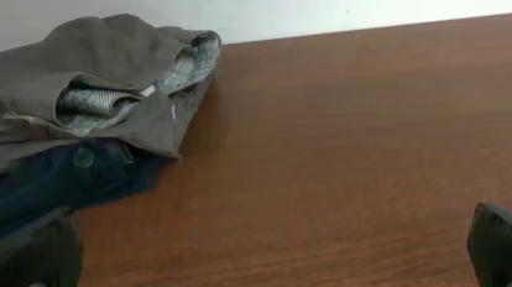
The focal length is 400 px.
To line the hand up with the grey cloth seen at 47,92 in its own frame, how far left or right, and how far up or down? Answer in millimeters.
176 mm to the left and 67 mm down.
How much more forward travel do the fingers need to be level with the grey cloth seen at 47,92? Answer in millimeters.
~200 mm.
